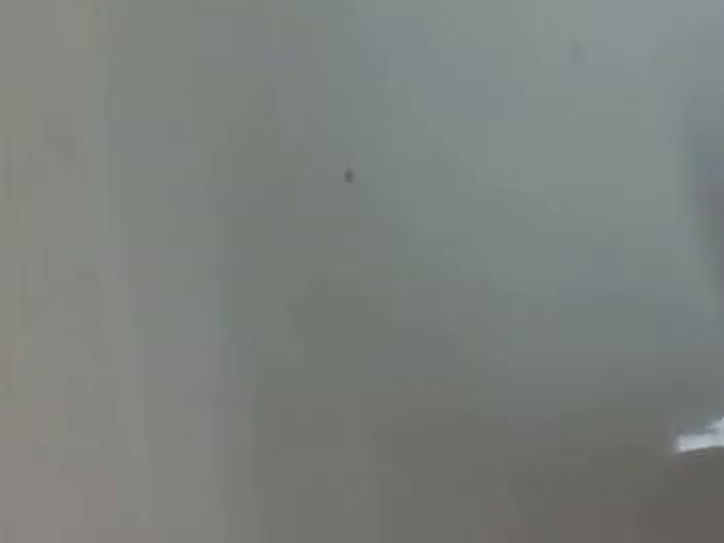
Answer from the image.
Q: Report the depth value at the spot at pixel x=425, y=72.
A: Close to 5.6in.
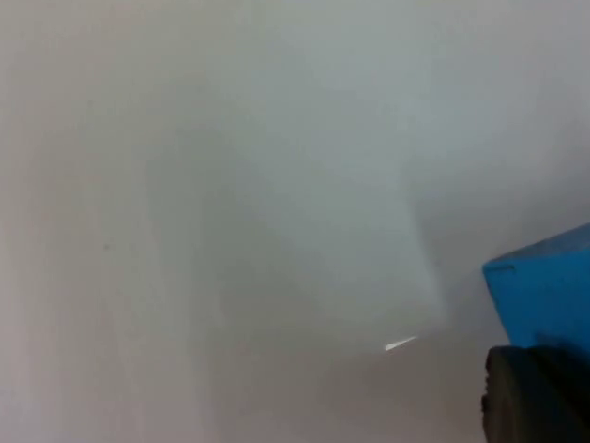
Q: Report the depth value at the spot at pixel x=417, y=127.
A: Close to 6.0in.
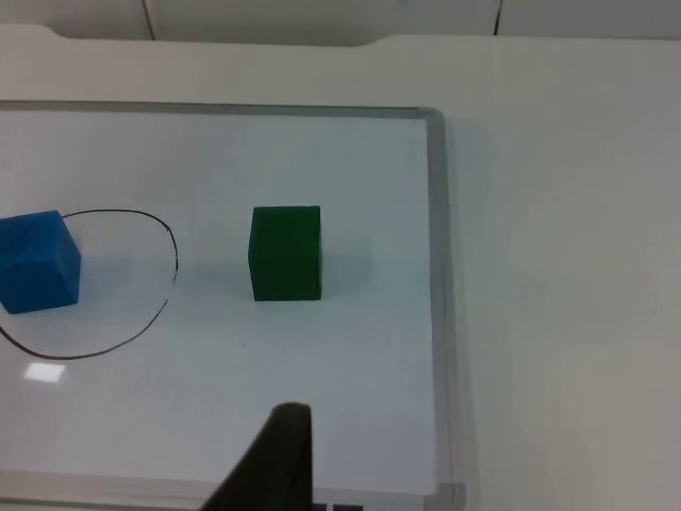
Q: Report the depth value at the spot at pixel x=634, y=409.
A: Close to 16.1in.
